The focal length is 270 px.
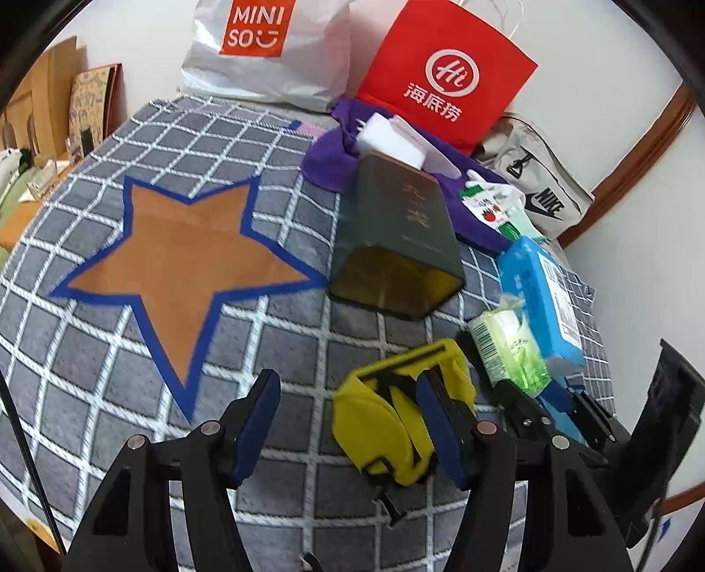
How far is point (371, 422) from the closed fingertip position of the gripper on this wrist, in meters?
0.026

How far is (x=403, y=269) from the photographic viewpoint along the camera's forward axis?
156mm

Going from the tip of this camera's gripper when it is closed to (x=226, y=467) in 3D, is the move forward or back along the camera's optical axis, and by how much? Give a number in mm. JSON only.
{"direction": "back", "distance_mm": 70}

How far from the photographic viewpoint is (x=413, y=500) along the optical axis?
0.139 metres

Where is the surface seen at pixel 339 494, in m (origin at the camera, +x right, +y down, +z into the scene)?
(-0.005, 0.107, 0.127)

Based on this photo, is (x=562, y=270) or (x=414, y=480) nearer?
(x=414, y=480)

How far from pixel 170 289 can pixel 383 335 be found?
0.148 m

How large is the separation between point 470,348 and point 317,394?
0.477 feet

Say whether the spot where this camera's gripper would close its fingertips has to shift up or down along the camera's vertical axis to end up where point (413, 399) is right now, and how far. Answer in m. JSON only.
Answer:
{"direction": "down", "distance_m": 0.022}

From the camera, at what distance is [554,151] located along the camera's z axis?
1.162ft

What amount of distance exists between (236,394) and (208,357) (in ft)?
0.088

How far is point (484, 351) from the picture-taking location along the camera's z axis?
19.7 cm

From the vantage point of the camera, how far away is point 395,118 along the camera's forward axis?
0.825ft

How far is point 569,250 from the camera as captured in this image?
629 mm

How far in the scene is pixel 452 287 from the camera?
168 mm

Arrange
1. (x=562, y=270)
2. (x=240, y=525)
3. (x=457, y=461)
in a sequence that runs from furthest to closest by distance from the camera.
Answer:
(x=562, y=270) > (x=240, y=525) > (x=457, y=461)

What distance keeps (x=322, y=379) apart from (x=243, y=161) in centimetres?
21.3

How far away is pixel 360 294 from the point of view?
0.602 ft

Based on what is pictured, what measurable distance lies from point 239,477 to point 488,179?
0.530 m

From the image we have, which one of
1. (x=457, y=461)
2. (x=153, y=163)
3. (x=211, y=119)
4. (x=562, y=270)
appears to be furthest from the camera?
(x=562, y=270)

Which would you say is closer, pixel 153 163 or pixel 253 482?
pixel 253 482

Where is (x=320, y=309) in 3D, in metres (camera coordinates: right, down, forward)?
(-0.018, 0.002, 0.181)

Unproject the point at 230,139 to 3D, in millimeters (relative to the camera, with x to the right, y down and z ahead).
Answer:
(-126, -178, 231)

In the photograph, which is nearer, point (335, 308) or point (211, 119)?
point (335, 308)

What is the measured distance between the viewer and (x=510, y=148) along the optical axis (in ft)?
1.253

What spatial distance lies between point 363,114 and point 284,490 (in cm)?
44.4

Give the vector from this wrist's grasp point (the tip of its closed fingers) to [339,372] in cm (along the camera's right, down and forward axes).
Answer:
(-0.5, 0.6, 3.4)
